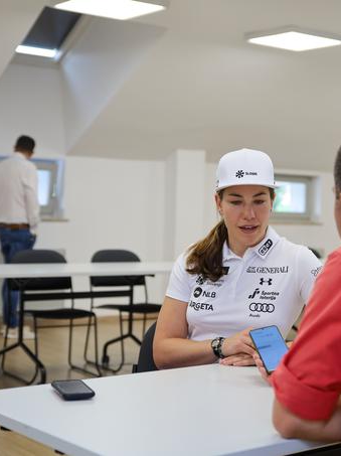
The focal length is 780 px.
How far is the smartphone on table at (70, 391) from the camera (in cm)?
191.7
